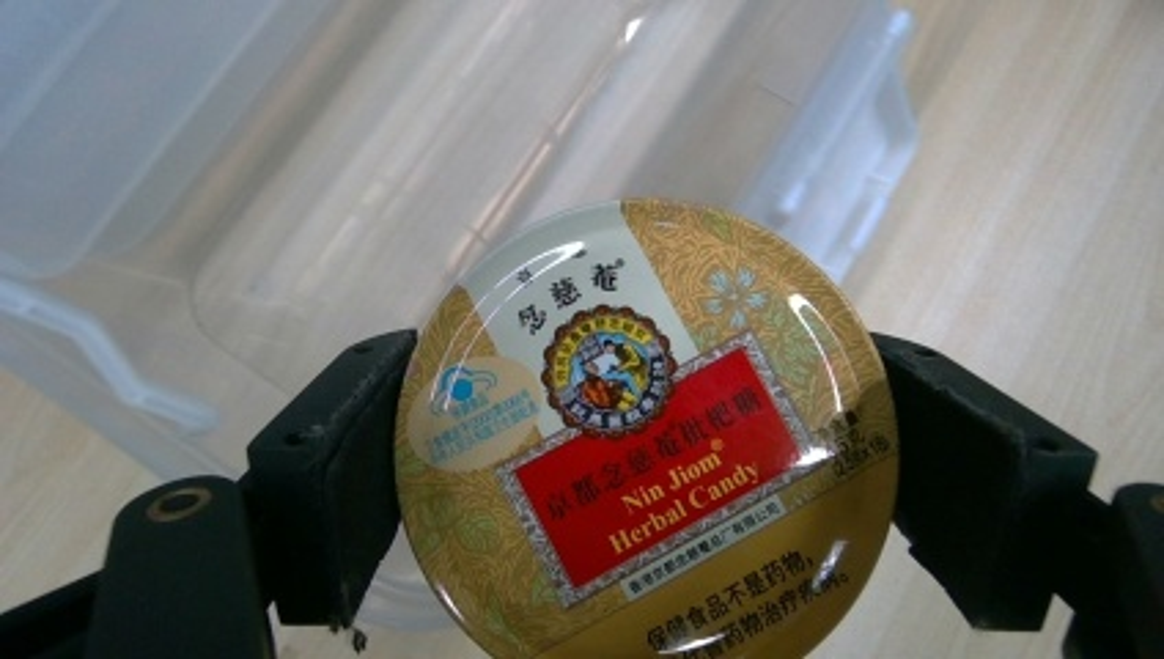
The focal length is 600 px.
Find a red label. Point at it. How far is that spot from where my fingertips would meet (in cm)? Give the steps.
Where the fingertips would meet: at (632, 369), depth ~ 11.4 cm
Red label: at (624, 490), depth ~ 7.7 cm
Ahead = object depth - fingertip depth = 7.7 - 11.4 = -3.7 cm
Right of the fingertips ~ -0.4 cm
Down from the fingertips ~ 1.3 cm
Total distance = sqrt(ahead**2 + right**2 + down**2) = sqrt((-3.7)**2 + (-0.4)**2 + 1.3**2) = 3.9 cm
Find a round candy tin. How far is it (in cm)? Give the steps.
Location: (649, 432)
Edges: (399, 428), (893, 428)
Apparent span = 893 - 399 = 494 px
Physical span ~ 6.5 cm
Depth = focal length * physical span / apparent span = 600 * 6.5 / 494 = 7.9 cm
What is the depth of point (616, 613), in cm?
7.5
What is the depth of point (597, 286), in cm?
7.9
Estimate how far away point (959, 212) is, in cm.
24.1
